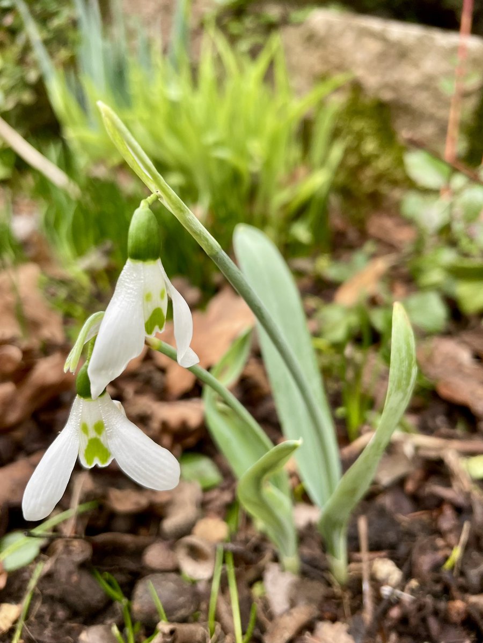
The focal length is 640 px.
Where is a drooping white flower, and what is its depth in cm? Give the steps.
Pixel: (138, 308)
Edges: (94, 398), (152, 213)
Apparent size = sqrt((152 - 94)^2 + (398 - 213)^2) = 194 px
True size: about 3.5 cm
Distance = focal length * true size / apparent size = 640 * 3.5 / 194 = 11.5 cm
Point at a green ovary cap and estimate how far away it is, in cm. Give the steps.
Pixel: (144, 235)
Edges: (143, 201), (144, 260)
Apparent size = sqrt((144 - 143)^2 + (260 - 201)^2) = 59 px
True size: about 1.1 cm
Distance = focal length * true size / apparent size = 640 * 1.1 / 59 = 11.9 cm
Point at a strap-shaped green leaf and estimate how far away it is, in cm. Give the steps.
Pixel: (377, 443)
Edges: (332, 567), (409, 322)
Apparent size = sqrt((409 - 332)^2 + (567 - 322)^2) = 257 px
True size: about 6.0 cm
Distance = focal length * true size / apparent size = 640 * 6.0 / 257 = 14.9 cm
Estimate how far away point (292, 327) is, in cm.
20.6
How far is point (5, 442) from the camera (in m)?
0.216
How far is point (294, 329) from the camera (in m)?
0.206
